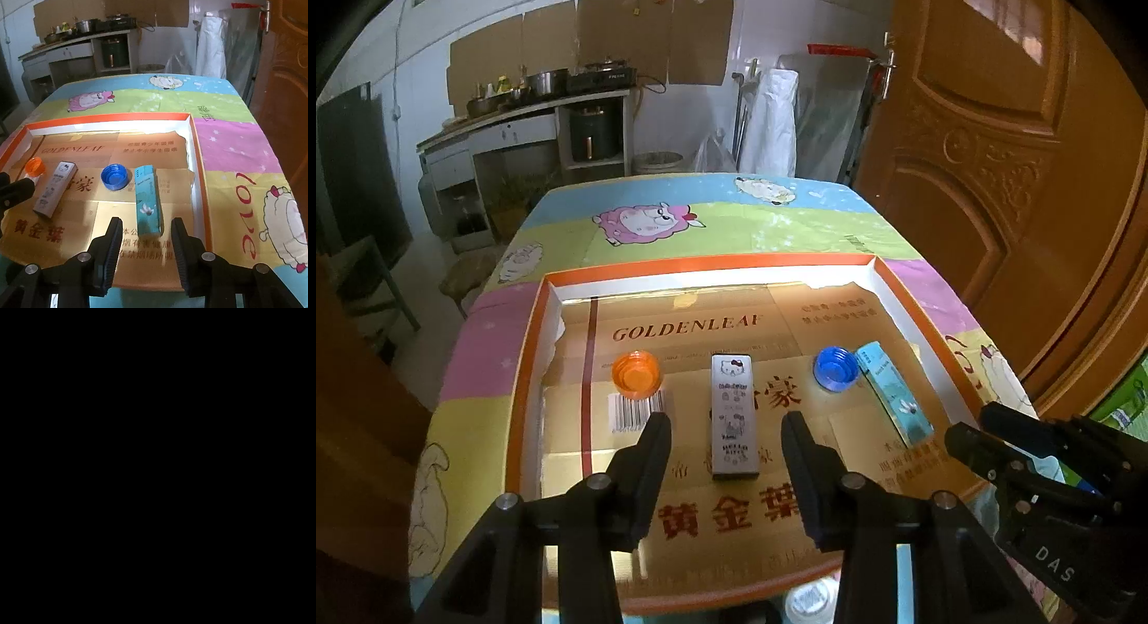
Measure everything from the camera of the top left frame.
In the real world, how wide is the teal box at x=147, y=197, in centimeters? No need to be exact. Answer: About 2 cm, judging by the image.
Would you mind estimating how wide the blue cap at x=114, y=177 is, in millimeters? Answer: 32 mm, roughly.
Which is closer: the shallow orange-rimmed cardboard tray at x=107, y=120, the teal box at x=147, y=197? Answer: The teal box is the nearer one.
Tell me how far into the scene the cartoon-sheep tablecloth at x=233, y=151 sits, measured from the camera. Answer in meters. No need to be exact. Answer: Its depth is about 0.24 m.
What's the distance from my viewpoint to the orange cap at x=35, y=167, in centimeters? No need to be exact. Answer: It's about 22 cm away.
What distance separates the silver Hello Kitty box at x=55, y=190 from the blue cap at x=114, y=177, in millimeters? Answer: Approximately 74 mm.
